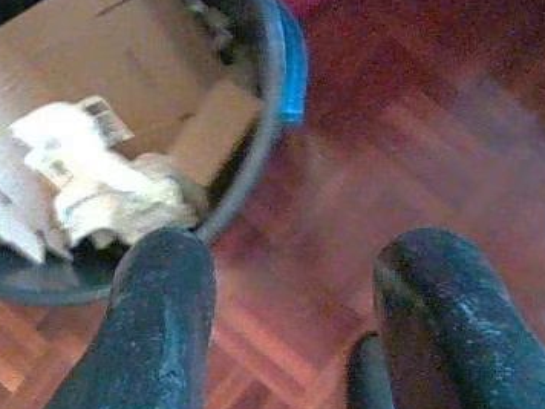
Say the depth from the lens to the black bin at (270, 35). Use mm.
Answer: approximately 376 mm
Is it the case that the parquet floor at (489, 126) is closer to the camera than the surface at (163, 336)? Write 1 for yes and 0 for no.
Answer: 0
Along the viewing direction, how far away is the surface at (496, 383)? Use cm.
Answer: approximately 6.3 cm
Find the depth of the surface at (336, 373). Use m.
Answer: approximately 0.620 m
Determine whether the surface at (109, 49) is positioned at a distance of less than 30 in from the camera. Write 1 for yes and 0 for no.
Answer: 1
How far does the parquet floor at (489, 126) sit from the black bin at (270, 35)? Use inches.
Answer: approximately 13.4 in
